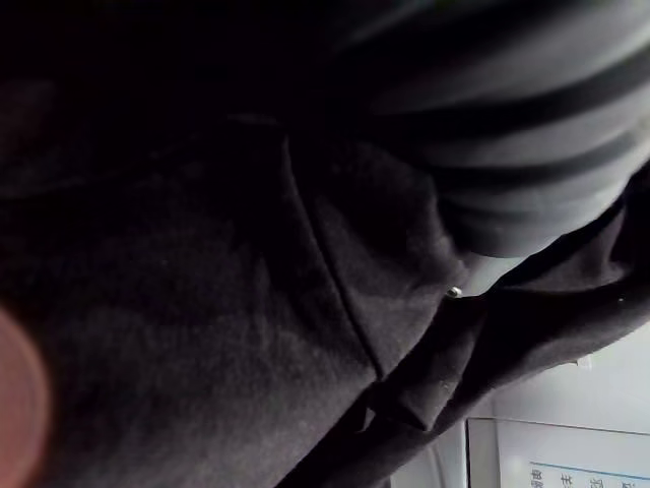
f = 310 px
Q: how far is point (483, 215) from the cloth at (203, 304) in real life
Measure in mm. Answer in JSON.
A: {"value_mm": 62}
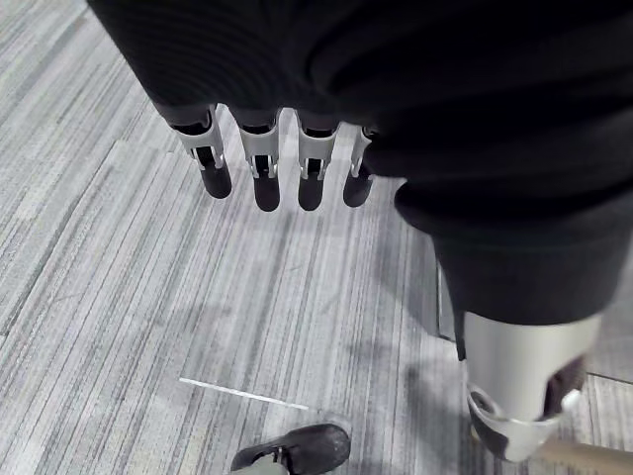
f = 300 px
Q: how far is the black ribbed cover at (465, 130) from point (253, 96) in real life
Measure in mm. Answer in JSON.
A: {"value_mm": 48}
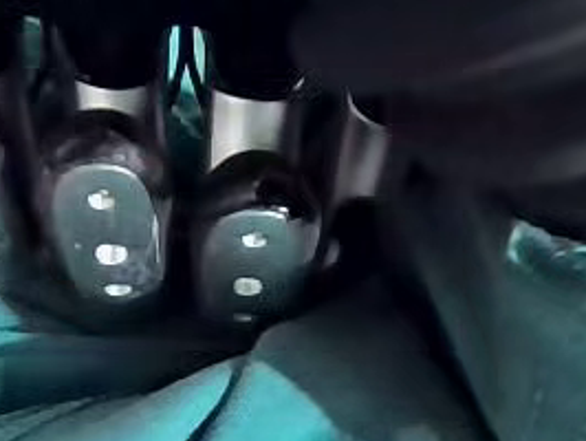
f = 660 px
Q: how far is point (278, 371) from point (106, 323) in real life
Measure in mm. Answer in JSON.
A: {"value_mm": 31}
